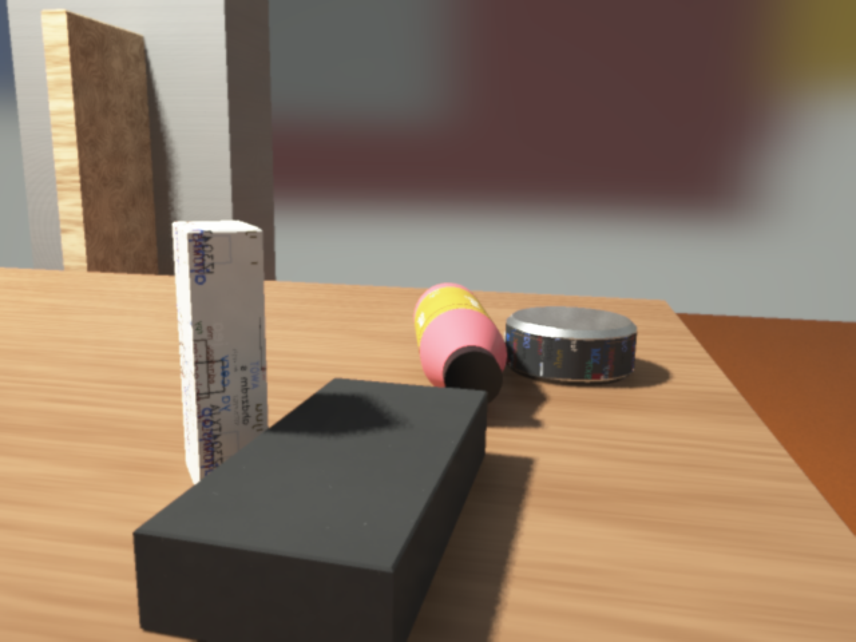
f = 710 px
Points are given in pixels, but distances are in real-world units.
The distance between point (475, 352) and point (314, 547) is 7.2 in.
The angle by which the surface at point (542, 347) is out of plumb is 0 degrees.
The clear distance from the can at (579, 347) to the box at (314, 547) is 4.8 in.
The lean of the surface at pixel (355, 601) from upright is 0 degrees.
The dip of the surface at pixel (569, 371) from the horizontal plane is 90 degrees.
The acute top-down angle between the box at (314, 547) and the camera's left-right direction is 76 degrees.
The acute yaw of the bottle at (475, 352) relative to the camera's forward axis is 3 degrees.
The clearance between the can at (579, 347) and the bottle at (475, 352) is 0.4 in.
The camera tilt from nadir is 78 degrees.
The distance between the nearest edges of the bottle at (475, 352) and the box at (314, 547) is 1.2 in.
